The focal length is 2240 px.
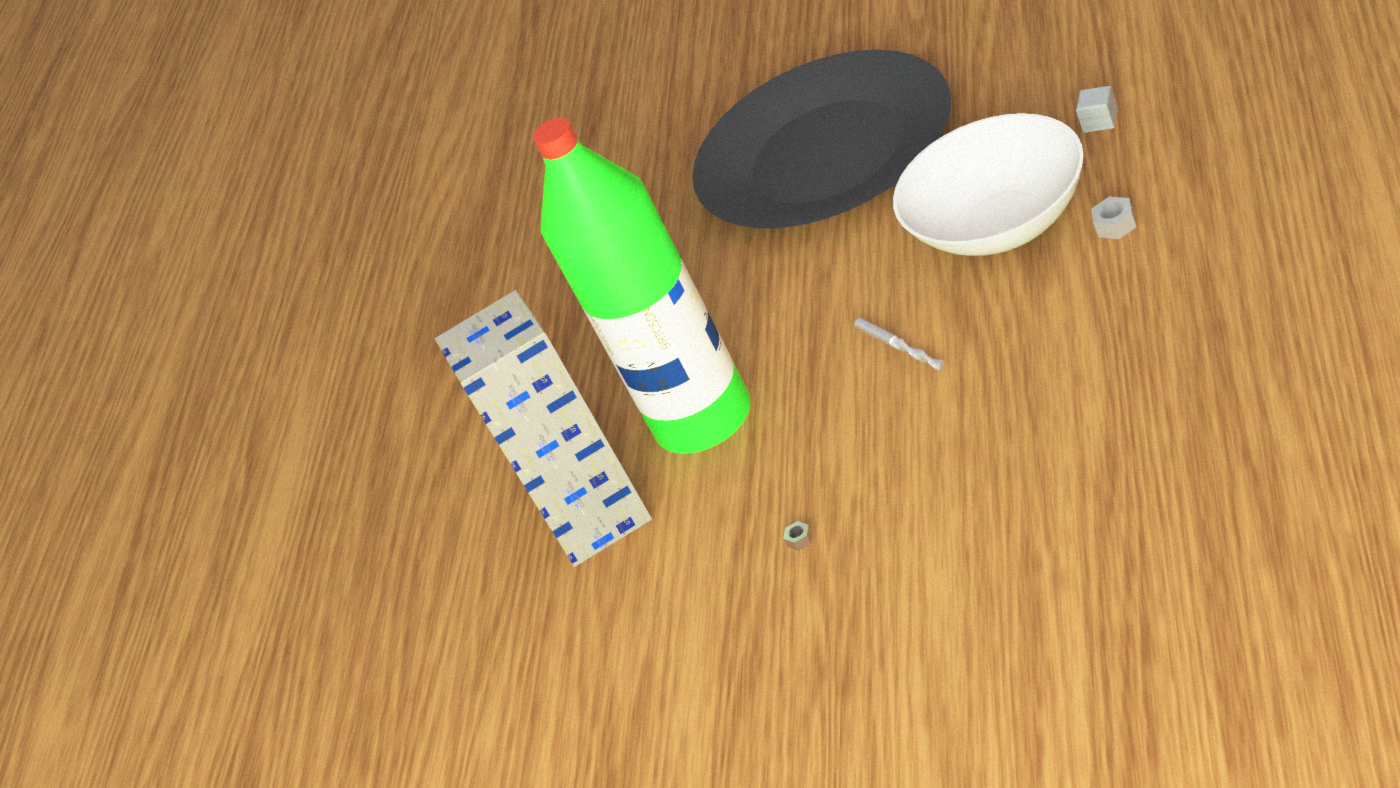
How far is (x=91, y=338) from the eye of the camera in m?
2.342

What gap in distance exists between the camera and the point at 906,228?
1.875 m

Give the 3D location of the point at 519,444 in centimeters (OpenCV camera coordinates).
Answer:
(-13.9, 3.9, 172.1)

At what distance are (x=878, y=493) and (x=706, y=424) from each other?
17.3cm

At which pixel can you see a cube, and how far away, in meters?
(1096, 109), 1.936 meters

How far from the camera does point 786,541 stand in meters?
1.721

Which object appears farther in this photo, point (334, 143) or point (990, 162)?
point (334, 143)

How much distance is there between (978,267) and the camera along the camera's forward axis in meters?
1.882

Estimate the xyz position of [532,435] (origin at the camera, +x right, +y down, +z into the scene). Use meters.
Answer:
(-0.129, 0.032, 1.721)

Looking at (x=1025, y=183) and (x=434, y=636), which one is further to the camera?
(x=1025, y=183)

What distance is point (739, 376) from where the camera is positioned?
6.092ft

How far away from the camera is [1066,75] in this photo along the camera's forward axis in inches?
79.88

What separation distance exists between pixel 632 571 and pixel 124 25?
1426 millimetres

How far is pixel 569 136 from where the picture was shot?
1683 millimetres

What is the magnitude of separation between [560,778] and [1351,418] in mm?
630

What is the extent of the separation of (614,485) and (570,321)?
30.7 centimetres

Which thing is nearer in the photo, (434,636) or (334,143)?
(434,636)

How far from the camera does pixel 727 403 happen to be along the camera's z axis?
6.016ft
